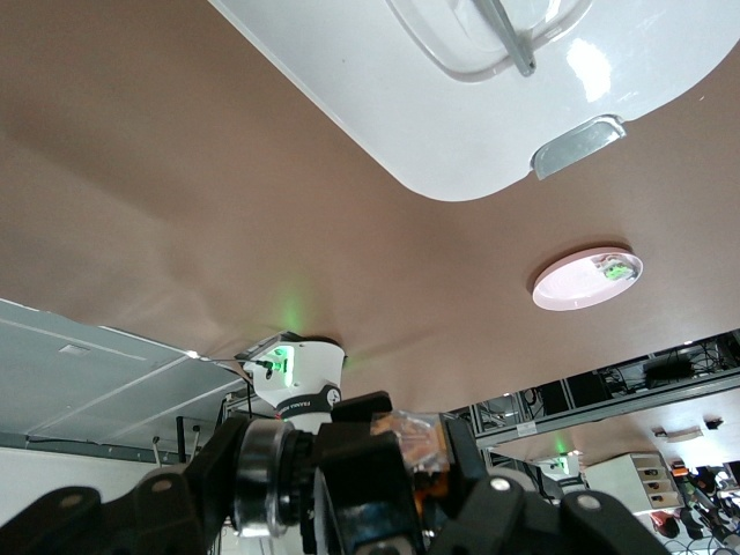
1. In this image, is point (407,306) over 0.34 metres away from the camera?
Yes
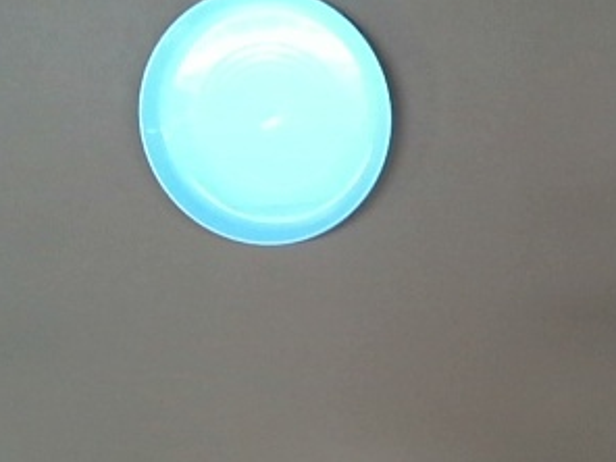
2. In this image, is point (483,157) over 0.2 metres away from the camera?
Yes
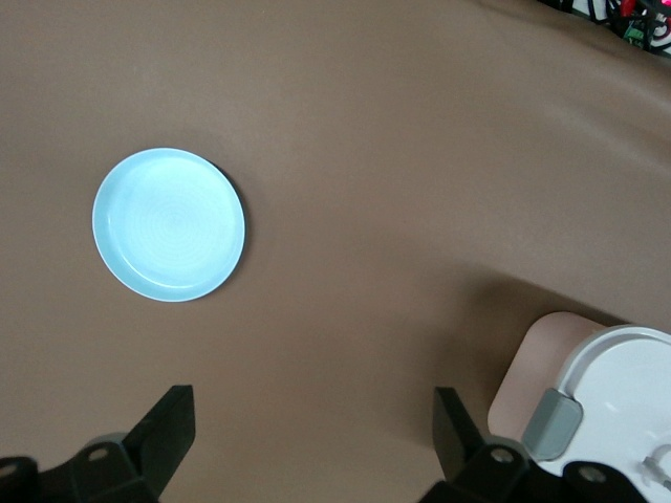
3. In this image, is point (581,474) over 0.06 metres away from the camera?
Yes
